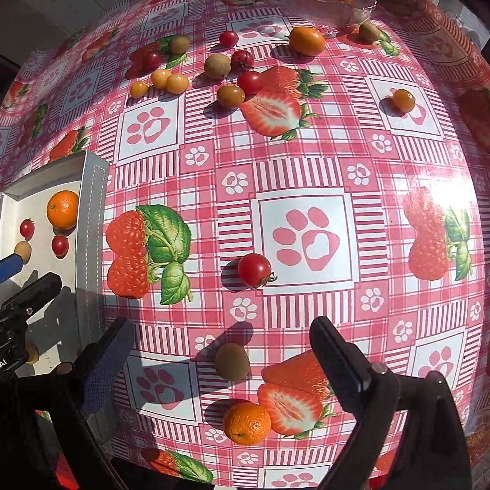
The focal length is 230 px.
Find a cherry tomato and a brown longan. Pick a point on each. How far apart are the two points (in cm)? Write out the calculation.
Cherry tomato: pixel (254, 270), depth ≈ 15.0 cm
Brown longan: pixel (232, 362), depth ≈ 14.8 cm
Offset across the image ≈ 6.5 cm
Depth offset = 15.0 − 14.8 = 0.2 cm
Straight-line distance = √(offset across the image² + depth offset²) = √(6.5² + 0.2²) = 6.5 cm
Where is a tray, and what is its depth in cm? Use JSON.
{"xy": [90, 209], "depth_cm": 18.0}
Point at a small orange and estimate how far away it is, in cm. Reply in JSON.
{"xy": [247, 422], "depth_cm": 13.6}
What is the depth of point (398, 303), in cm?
13.9
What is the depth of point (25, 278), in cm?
23.3
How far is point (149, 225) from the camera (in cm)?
18.8
